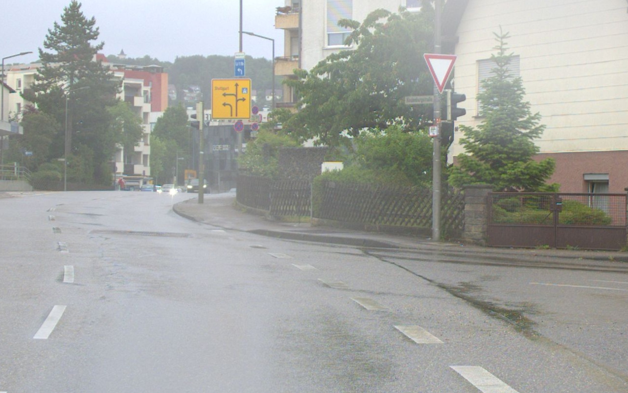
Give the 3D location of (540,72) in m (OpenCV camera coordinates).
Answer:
(4.90, -2.67, 36.30)

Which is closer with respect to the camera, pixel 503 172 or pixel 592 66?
pixel 503 172

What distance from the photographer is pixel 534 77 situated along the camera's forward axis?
3220 cm

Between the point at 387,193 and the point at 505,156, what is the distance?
108 inches

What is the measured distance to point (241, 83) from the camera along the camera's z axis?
62465 millimetres

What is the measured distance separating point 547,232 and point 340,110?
1244 centimetres

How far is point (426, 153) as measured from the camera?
36251 mm

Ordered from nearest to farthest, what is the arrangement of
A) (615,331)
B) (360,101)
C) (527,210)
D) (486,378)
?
1. (486,378)
2. (615,331)
3. (527,210)
4. (360,101)

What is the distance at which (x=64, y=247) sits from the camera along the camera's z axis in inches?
1030

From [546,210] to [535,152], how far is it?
1.24 meters

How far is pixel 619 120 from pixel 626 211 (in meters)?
1.86

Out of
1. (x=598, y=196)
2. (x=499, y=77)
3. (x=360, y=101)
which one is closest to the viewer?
(x=598, y=196)

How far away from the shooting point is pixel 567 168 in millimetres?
31876

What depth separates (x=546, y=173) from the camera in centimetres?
3177

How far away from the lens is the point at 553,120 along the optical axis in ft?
118

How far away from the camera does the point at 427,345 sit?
1382 centimetres

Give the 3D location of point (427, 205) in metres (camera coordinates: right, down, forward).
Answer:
(2.21, 0.18, 32.62)

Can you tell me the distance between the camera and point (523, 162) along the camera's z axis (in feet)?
105

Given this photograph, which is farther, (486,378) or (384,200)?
(384,200)

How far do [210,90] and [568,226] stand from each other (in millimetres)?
33828

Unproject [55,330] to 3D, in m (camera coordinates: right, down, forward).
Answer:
(-2.21, 1.14, 14.37)

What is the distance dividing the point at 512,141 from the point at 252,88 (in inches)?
1224

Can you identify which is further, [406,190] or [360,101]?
[360,101]
